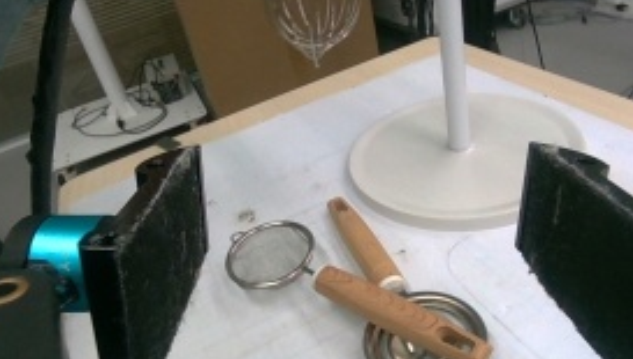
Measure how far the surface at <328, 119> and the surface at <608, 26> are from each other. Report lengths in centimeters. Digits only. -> 214.7
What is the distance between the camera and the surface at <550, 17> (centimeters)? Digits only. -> 243.0
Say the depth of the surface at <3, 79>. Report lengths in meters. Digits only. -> 2.509
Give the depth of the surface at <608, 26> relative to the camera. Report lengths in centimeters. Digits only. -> 221.0
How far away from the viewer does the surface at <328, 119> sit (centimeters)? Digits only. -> 59.8
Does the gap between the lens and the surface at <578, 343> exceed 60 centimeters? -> nope
